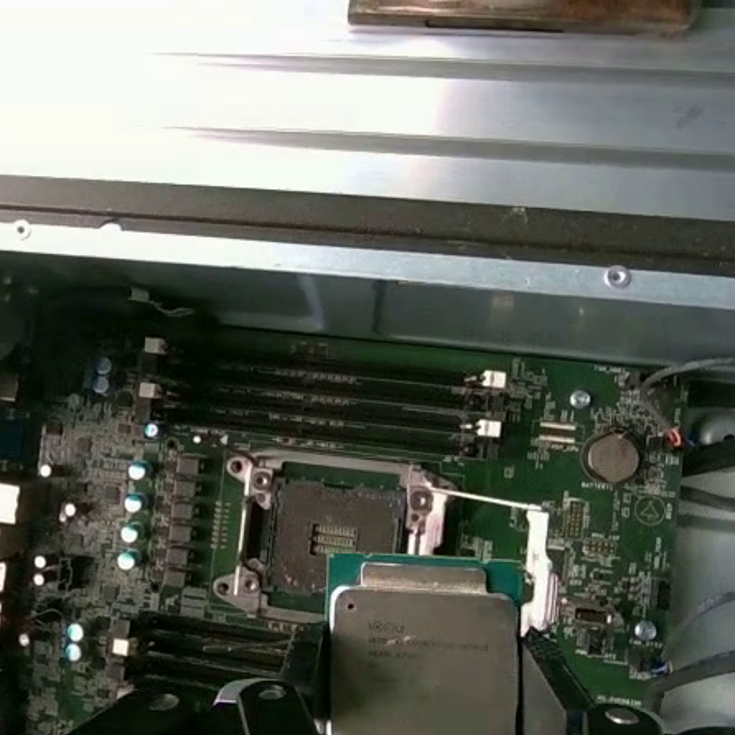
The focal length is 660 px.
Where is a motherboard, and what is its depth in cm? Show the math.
Pixel: (216, 460)
Endpoints: (35, 537), (676, 495)
Span in the image = sqrt((676 - 35)^2 + (537 - 495)^2) = 642 px
True span ≈ 29.4 cm
Distance = focal length * true span / span in the image = 660 * 29.4 / 642 = 30.2 cm
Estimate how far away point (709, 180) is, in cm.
30.0
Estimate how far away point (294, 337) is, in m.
0.308
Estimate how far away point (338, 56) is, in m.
0.327
